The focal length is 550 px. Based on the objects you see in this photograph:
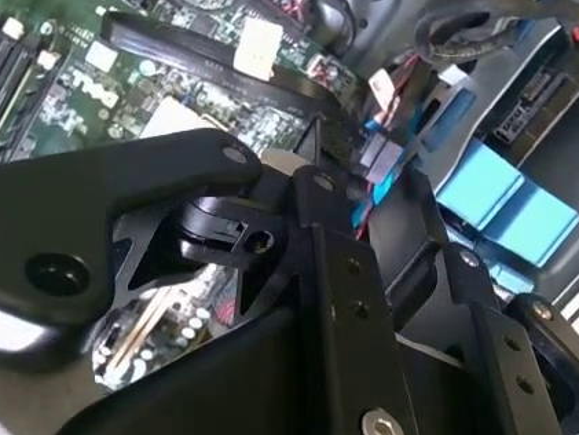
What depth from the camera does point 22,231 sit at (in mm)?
72

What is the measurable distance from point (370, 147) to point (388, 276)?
1.51 inches

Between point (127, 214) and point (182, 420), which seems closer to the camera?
point (182, 420)

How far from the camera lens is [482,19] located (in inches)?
8.63

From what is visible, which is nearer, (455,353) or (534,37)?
(455,353)

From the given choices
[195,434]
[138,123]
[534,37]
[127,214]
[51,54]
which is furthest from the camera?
[138,123]

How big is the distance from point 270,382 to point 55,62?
0.880ft

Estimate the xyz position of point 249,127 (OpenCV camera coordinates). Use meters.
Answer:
(-0.023, -0.052, 0.318)

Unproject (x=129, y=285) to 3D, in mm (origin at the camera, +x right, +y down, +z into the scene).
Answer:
(-26, 11, 94)

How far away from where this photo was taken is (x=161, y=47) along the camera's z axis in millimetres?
172

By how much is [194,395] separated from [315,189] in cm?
5.4

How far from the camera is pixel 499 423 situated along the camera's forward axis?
7.3 centimetres

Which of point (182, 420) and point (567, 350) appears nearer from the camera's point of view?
point (182, 420)

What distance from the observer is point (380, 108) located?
0.851 feet

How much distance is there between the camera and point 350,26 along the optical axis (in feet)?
0.963

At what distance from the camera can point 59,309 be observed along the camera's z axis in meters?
0.066

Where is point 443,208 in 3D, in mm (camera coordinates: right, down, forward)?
(57, -3, 198)

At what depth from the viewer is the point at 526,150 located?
19.0 cm

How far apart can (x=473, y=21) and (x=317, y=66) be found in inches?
4.01

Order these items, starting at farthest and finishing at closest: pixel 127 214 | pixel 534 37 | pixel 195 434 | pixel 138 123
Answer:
pixel 138 123 > pixel 534 37 > pixel 127 214 > pixel 195 434

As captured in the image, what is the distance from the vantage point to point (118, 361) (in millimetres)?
366

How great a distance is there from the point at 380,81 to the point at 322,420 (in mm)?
221

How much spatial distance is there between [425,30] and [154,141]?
3.74 inches
